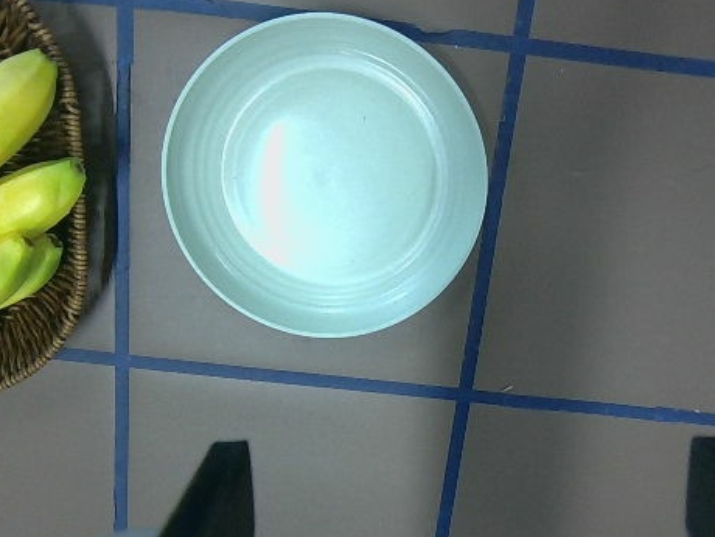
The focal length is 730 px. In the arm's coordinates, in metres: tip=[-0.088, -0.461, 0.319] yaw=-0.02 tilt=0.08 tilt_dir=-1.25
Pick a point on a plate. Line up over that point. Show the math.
Plate: pixel (327, 161)
Spot straight below the gripper: (431, 199)
Gap right in the image ≈ -0.065 m
Gap up in the image ≈ 0.026 m
Image right, in the arm's axes = (cos(yaw), sin(yaw)) = (cos(-0.02), sin(-0.02)) = (1.000, -0.020)
Image up, in the arm's axes = (-sin(yaw), cos(yaw)) = (0.020, 1.000)
Move = gap right × image right + gap up × image up = -0.065 × (1.000, -0.020) + 0.026 × (0.020, 1.000) = (-0.064, 0.027) m
New position = tip + move = (-0.088, -0.461) + (-0.064, 0.027) = (-0.152, -0.434) m
Length of the move = √((-0.064)² + 0.027²) = 0.069 m
Lined up to begin with (within 0.02 m)? 0.069 ≥ 0.02, so no
